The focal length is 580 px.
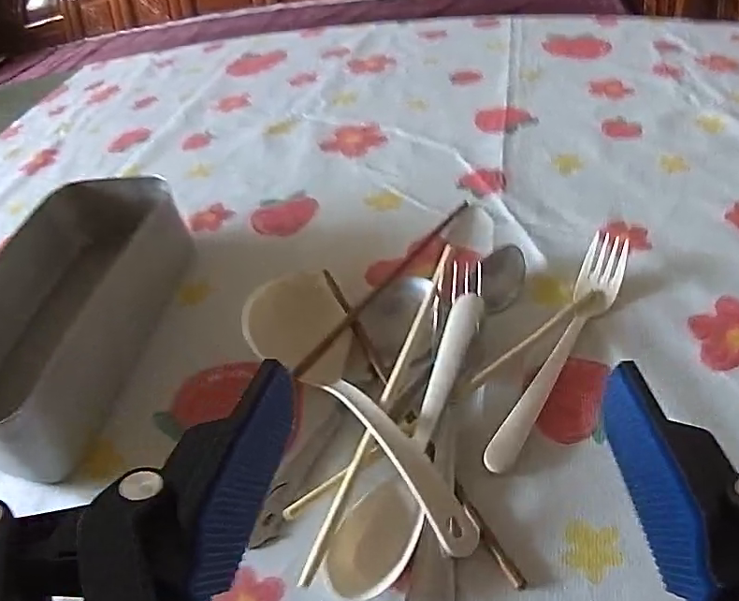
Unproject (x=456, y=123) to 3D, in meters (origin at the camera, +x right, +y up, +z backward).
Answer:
(0.072, 0.149, -0.467)

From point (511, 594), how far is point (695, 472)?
152 mm

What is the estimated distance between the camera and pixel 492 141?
43.5cm

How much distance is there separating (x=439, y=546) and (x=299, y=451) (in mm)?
81

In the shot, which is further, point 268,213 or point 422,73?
point 422,73

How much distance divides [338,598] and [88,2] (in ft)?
5.940

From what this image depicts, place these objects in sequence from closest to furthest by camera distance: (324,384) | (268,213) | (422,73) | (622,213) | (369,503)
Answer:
(369,503) < (324,384) < (622,213) < (268,213) < (422,73)

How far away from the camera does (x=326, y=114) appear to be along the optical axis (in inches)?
20.32

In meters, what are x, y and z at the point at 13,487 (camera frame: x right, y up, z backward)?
(-0.203, -0.110, -0.270)

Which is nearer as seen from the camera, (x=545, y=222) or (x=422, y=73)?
(x=545, y=222)

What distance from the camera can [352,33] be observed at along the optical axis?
2.248 ft

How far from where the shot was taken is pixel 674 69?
49.0 centimetres

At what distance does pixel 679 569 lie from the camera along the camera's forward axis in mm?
69

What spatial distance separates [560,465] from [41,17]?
2.000m

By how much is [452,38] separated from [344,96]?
179 millimetres

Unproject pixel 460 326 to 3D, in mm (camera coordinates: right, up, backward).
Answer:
(43, -12, -270)

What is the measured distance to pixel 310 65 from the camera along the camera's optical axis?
0.621 m

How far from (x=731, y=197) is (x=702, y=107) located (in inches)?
5.62

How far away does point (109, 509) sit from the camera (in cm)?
7.6

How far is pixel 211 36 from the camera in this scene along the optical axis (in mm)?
1175

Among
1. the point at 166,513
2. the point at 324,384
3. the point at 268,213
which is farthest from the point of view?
the point at 268,213

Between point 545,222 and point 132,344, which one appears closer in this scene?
point 132,344

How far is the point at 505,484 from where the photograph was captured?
0.235 m
